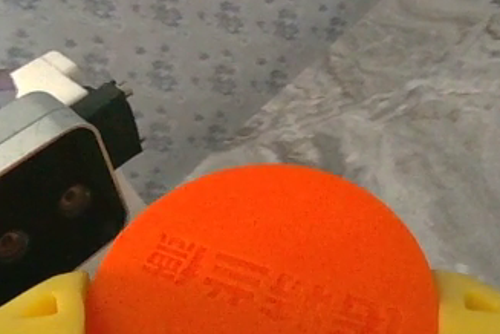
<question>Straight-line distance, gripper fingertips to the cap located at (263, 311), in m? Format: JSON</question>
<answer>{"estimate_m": 0.015}</answer>
